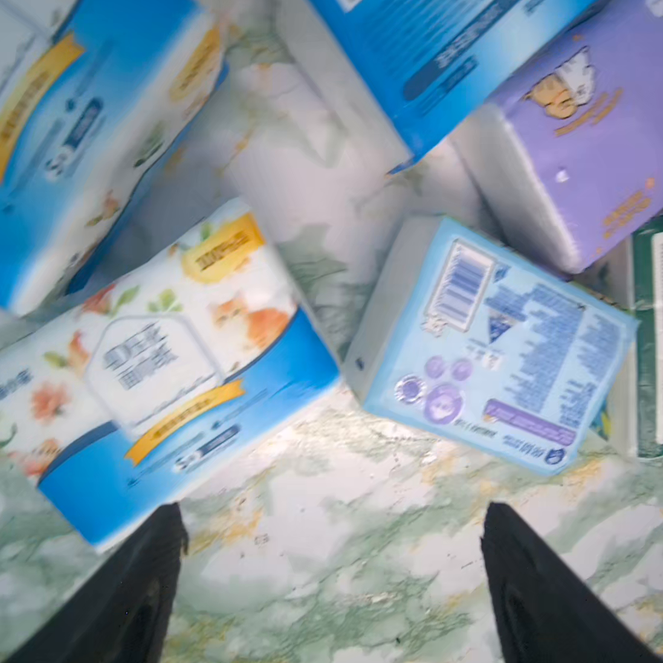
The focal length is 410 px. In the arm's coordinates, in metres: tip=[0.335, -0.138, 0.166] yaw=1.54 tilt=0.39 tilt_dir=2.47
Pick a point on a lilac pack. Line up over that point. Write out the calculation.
Lilac pack: at (602, 127)
Going straight down, the gripper lands at: (280, 390)
Offset right in the picture: about 0.155 m
Offset up in the picture: about 0.107 m
Picture right, in the arm's axes = (cos(yaw), sin(yaw)) = (cos(1.54), sin(1.54)) = (0.031, 1.000)
Picture up, in the arm's axes = (-sin(yaw), cos(yaw)) = (-1.000, 0.031)
Move = offset right * picture right + offset up * picture up = 0.155 * (0.031, 1.000) + 0.107 * (-1.000, 0.031) = (-0.102, 0.158) m
Goal = tip + move = (0.335, -0.138) + (-0.102, 0.158) = (0.233, 0.020) m
Distance to move = sqrt((-0.102)^2 + 0.158^2) = 0.188 m
Already lined up (within 0.02 m)? 0.188 >= 0.02, so no
